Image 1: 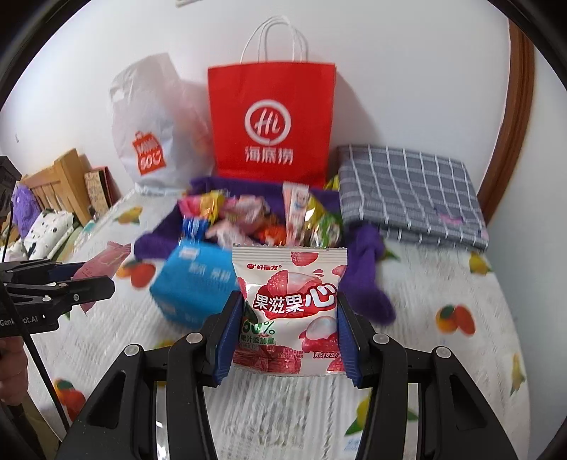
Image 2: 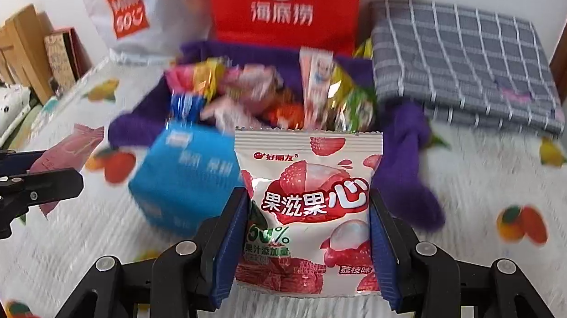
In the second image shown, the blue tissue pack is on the left.
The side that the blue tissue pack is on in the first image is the left.
